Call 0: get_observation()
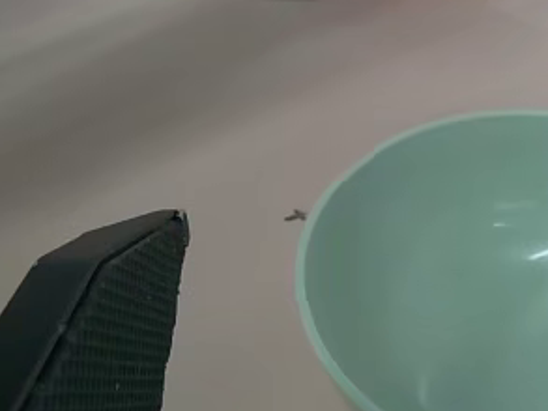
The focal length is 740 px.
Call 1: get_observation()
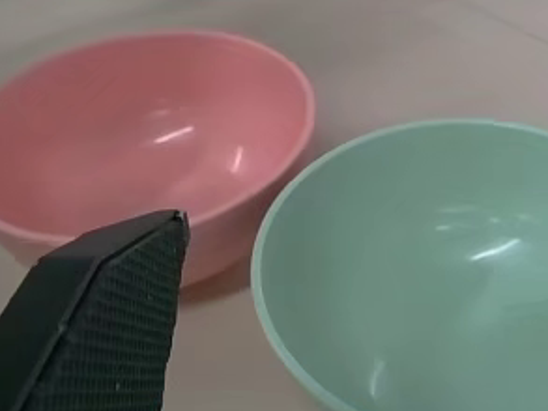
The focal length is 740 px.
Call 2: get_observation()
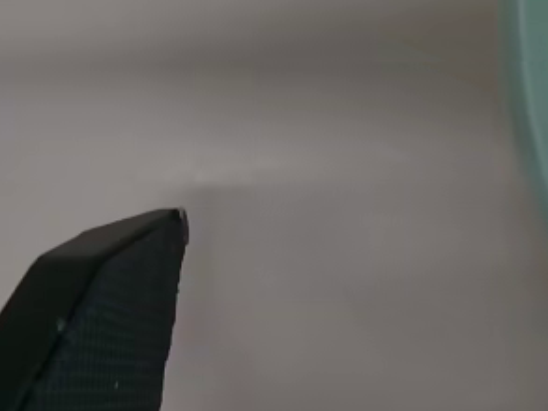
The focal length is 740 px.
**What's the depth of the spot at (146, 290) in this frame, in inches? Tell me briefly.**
Maybe 3.6 in.

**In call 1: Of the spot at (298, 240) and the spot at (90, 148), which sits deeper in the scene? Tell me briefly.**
The spot at (90, 148) is farther.

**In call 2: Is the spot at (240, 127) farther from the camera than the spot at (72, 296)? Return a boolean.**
true

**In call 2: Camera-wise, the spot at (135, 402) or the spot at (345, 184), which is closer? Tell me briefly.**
Looks like the spot at (135, 402).

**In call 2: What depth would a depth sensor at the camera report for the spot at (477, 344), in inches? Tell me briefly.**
That's 4.9 in.

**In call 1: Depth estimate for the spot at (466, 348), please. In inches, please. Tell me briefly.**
The spot at (466, 348) sits about 9.6 in away.

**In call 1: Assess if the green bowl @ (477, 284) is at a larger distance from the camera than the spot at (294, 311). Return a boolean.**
true

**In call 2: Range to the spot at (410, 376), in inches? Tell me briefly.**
The camera is 4.8 in from the spot at (410, 376).

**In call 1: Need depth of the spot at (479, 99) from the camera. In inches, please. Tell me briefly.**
The depth is 13.8 in.

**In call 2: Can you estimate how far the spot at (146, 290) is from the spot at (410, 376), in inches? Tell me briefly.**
Roughly 2.1 in.

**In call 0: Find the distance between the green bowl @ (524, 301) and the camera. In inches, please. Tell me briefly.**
Approximately 9.5 in.

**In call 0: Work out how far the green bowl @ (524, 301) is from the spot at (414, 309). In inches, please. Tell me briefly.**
Best guess: 1.6 in.

